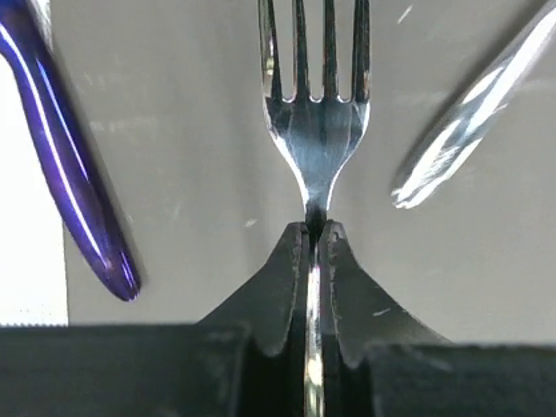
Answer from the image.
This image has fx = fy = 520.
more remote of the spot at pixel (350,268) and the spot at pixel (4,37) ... The spot at pixel (4,37).
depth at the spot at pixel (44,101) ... 0.17m.
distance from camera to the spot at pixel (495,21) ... 0.17m.
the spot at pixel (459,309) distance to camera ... 0.21m.
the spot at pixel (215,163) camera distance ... 0.19m.
